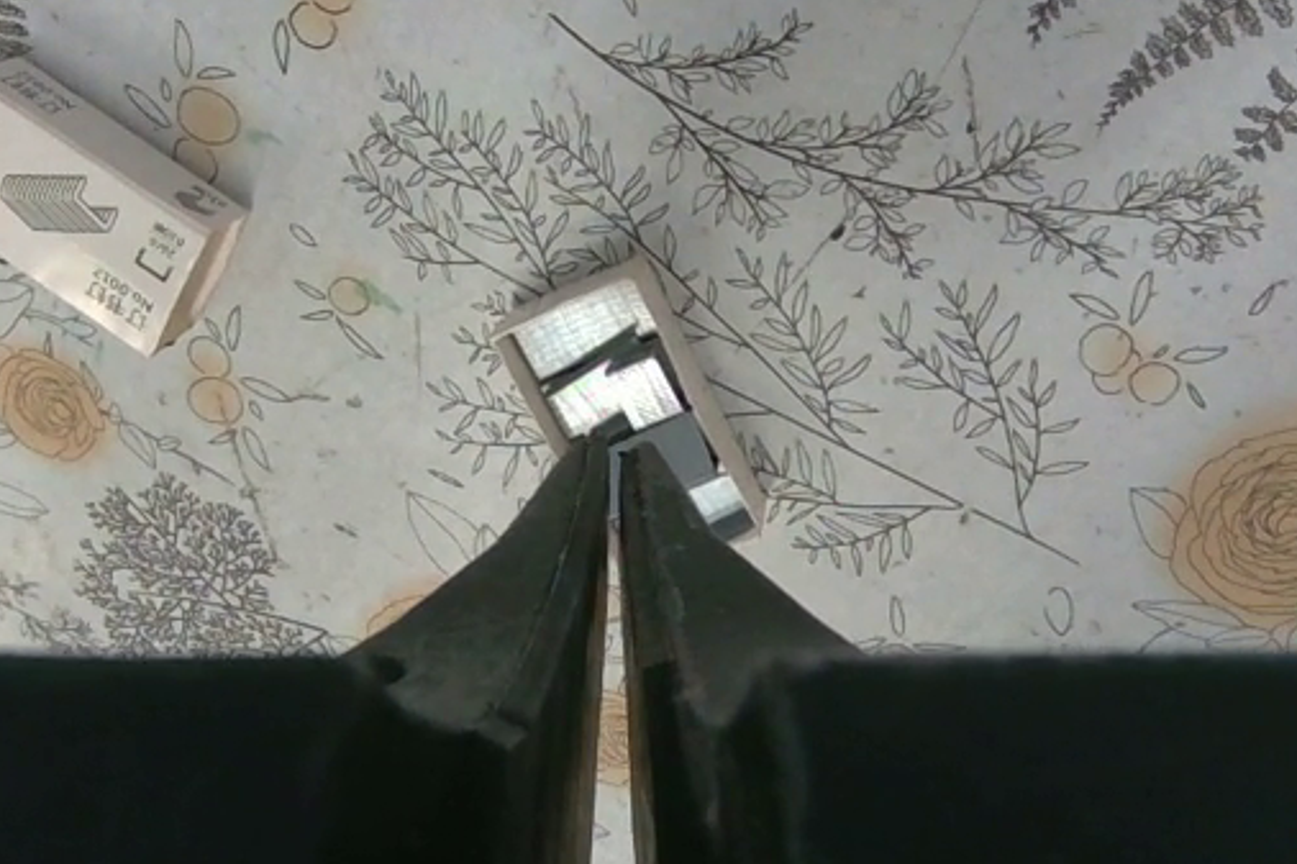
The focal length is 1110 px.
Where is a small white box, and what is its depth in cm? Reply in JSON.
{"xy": [52, 185], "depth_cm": 20.4}
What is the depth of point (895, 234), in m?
0.193
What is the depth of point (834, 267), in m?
0.197
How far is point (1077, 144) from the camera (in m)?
0.181
